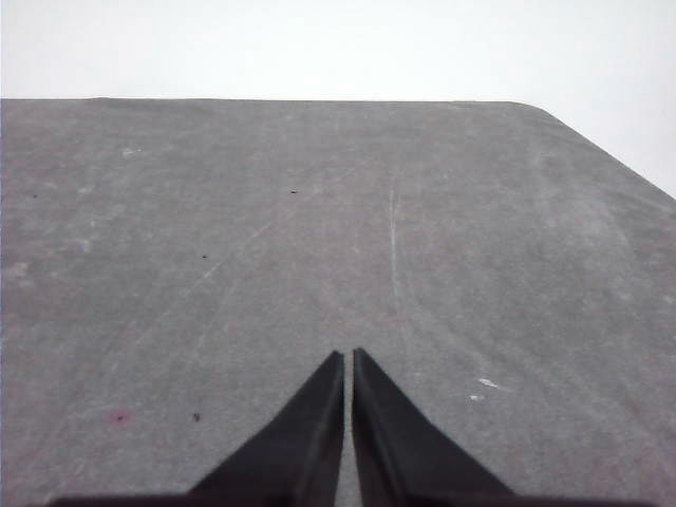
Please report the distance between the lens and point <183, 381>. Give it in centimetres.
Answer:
25.9 centimetres.
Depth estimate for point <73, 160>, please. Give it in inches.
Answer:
19.1 inches.
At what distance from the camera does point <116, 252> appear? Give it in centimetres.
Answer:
35.5 centimetres.
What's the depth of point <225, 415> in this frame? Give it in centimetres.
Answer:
24.3 centimetres.
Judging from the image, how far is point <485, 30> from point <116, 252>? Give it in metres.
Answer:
0.560 metres.
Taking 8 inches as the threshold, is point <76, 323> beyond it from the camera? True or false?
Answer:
True.
